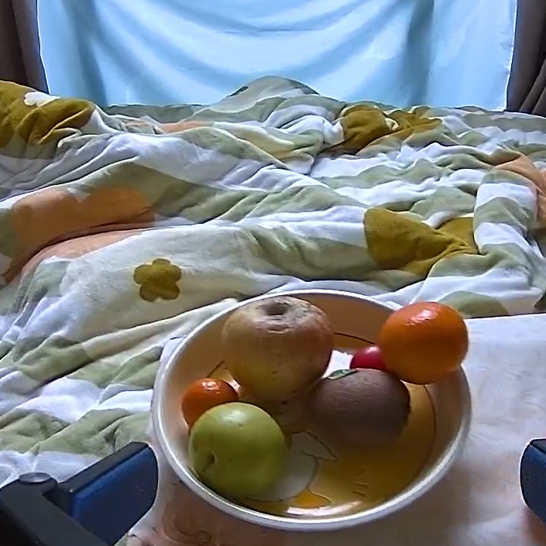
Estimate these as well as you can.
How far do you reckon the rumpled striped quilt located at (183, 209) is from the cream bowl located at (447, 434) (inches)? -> 26.5 in.
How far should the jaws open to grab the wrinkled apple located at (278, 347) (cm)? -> 6.8 cm.
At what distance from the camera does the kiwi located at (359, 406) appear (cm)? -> 33.0 cm.
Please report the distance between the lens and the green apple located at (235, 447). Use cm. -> 29.6 cm.
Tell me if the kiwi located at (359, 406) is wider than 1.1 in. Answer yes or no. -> Yes.
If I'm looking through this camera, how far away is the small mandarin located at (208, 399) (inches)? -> 13.3 in.
